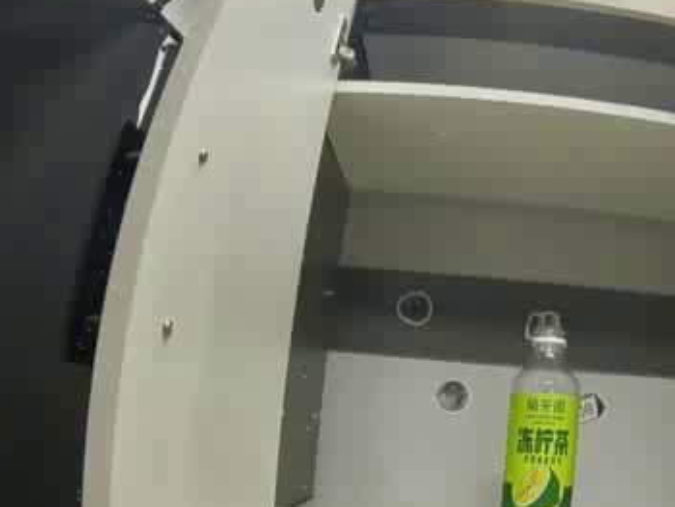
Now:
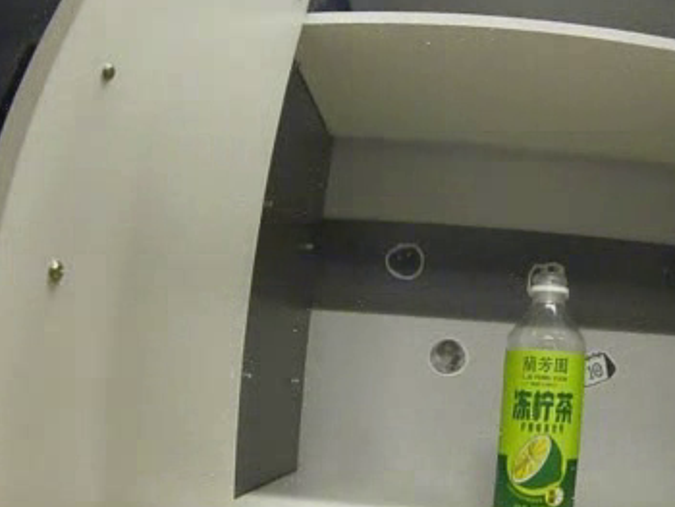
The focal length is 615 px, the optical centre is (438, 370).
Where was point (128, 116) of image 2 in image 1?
[213, 189]
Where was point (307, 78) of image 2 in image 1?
[334, 140]
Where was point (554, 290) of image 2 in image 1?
[553, 339]
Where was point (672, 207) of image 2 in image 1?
[659, 259]
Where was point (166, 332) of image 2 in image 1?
[233, 376]
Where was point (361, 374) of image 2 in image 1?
[374, 411]
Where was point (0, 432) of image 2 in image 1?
[129, 460]
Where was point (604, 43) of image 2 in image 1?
[602, 115]
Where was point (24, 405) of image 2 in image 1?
[143, 439]
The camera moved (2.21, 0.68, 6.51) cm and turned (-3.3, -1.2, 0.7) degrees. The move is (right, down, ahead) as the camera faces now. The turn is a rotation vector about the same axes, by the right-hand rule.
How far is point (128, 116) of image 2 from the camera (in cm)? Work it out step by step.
Match in image 1: (213, 189)
Lens distortion: too large to triangulate
Depth ≈ 21.7 cm
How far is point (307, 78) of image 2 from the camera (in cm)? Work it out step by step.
Match in image 1: (334, 140)
Lens distortion: too large to triangulate
Depth ≈ 52.5 cm
